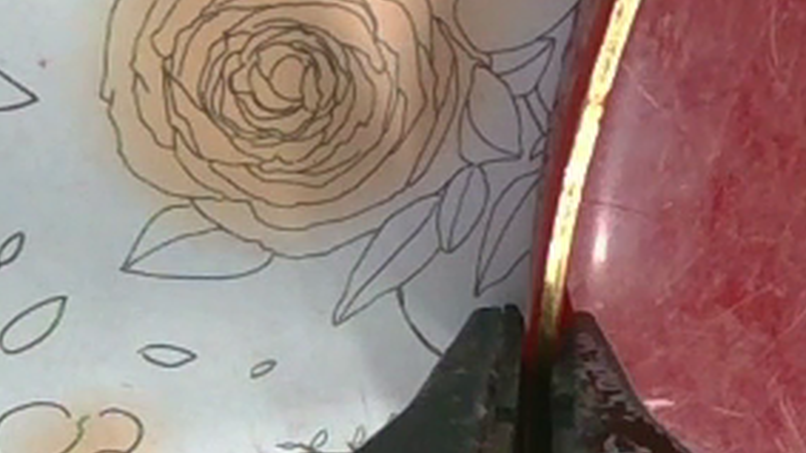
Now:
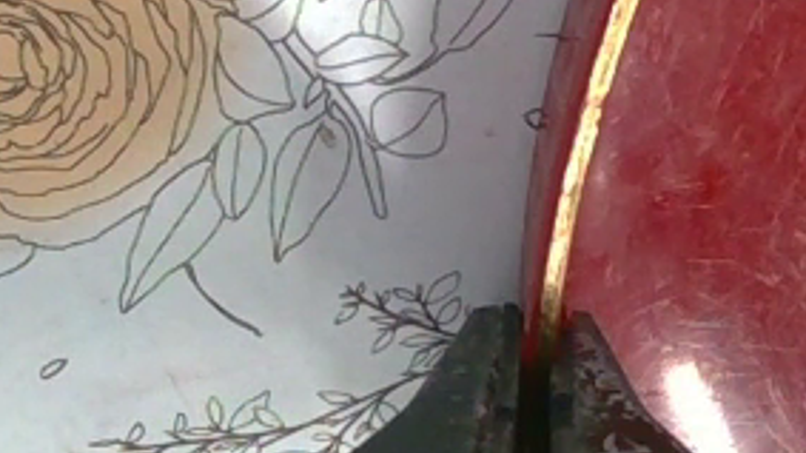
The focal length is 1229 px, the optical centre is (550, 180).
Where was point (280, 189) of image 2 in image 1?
[493, 230]
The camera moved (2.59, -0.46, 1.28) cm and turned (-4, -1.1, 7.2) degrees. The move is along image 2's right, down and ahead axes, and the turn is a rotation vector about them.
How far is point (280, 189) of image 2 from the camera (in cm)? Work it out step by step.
In image 1: (493, 230)
Lens distortion: small
Without the rotation = (493, 230) rotated by (4, 1.1, -7.2) degrees = (518, 150)
Disparity in x = 518 - 280 = 238 px
Pixels from centre = 518 - 550 = -32 px
Depth = (focal length · move right - pixels from centre · move ahead) / disparity = (1229 · 2.59 - (-32) · 1.28) / 238 = (3183.11 - (-40.96)) / 238 = 3224.07 / 238 = 13.5 cm
